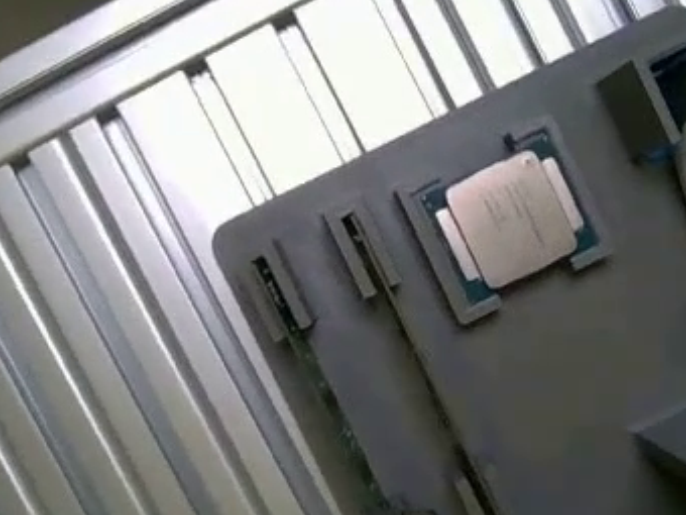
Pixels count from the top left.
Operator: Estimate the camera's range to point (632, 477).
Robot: 306 millimetres.
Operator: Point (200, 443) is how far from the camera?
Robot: 313 millimetres.
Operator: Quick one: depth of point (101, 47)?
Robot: 319 millimetres.
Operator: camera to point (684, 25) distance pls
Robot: 312 millimetres.
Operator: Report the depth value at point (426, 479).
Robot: 306 millimetres.
